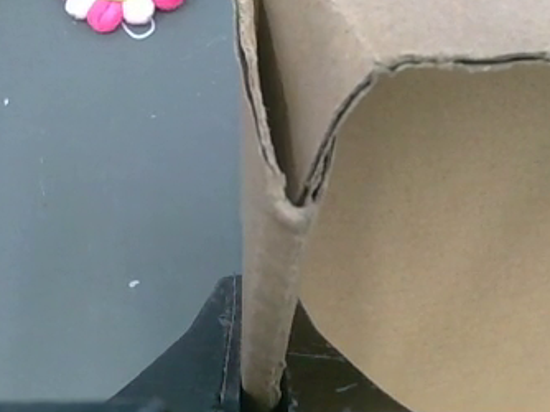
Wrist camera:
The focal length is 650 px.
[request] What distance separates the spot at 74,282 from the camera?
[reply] 25.5 centimeters.
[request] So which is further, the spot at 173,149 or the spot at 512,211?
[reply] The spot at 173,149.
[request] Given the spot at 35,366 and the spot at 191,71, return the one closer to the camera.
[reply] The spot at 35,366.
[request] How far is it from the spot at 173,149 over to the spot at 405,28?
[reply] 21.8 centimeters.
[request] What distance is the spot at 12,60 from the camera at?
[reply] 29.6 centimeters.
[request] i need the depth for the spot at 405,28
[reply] 7.3 centimeters.
